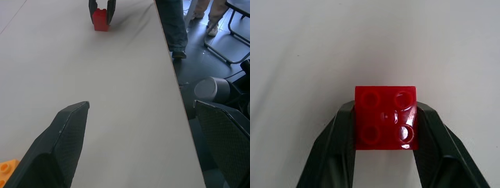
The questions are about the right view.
The breadth of the red cube located at (385, 117) is about 3 centimetres.
The camera is separated from the red cube located at (385, 117) by 8 centimetres.
